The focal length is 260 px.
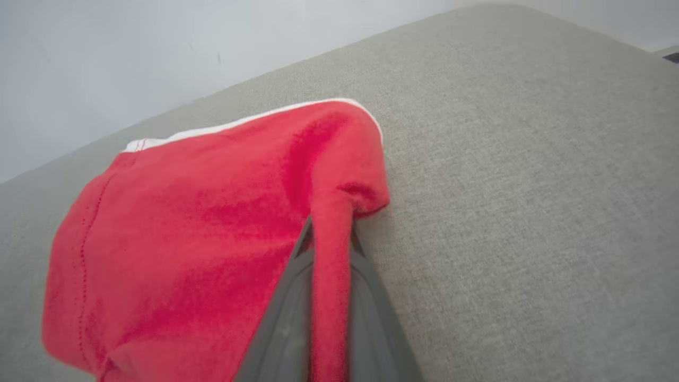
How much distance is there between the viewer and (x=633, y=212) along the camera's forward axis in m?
0.11

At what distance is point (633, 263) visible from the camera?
3.94 inches
